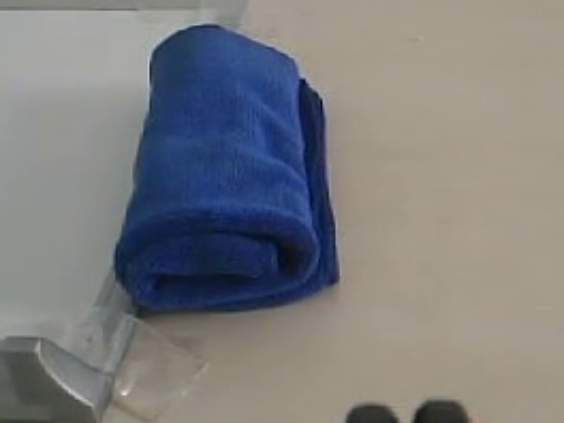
depth to the surface at [103, 413] = 365 mm
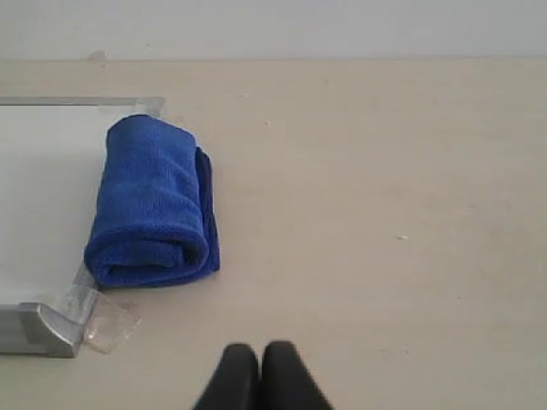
depth to the surface at [381, 364] = 336 mm
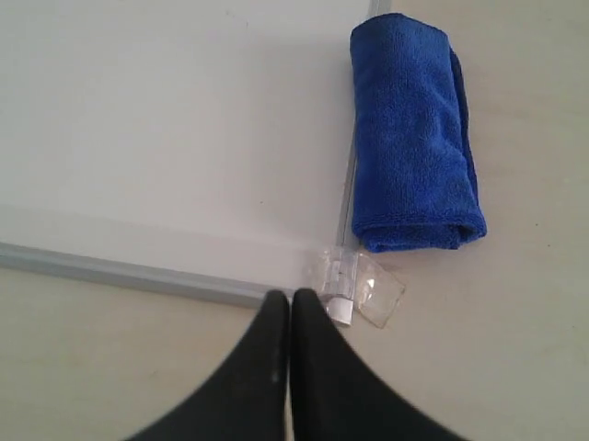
depth to the surface at [327, 28] = 357 mm
